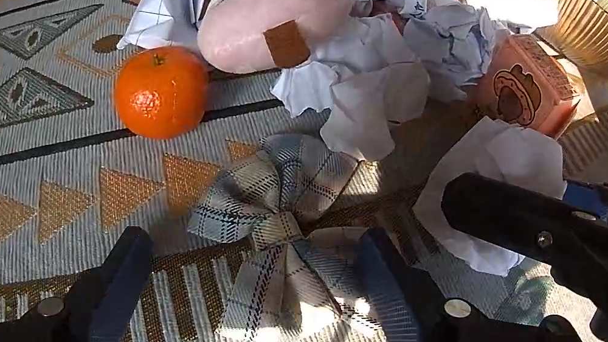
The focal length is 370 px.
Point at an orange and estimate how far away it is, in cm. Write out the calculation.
Location: (163, 84)
Edge pixels: (114, 92), (206, 92)
Apparent span = 206 - 114 = 92 px
Real span ≈ 3.6 cm
Distance from the camera = focal length * real span / apparent span = 370 * 3.6 / 92 = 14.5 cm
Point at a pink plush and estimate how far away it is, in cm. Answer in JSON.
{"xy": [274, 18], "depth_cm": 11.1}
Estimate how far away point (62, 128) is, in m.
0.154
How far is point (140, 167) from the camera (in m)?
0.145
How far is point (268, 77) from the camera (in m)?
0.181
